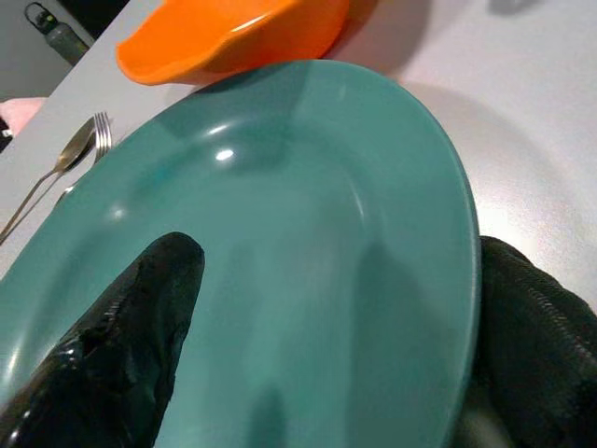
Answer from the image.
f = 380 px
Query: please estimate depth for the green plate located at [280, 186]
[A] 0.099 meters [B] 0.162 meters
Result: [B]
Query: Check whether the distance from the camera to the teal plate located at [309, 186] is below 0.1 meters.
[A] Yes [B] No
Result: [B]
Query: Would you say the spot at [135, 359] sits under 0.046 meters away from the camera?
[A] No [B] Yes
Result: [A]
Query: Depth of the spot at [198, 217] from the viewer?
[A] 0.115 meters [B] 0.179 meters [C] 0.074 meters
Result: [B]
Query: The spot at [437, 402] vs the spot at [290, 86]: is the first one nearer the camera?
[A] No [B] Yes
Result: [B]
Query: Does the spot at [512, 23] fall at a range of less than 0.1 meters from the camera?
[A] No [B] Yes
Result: [A]
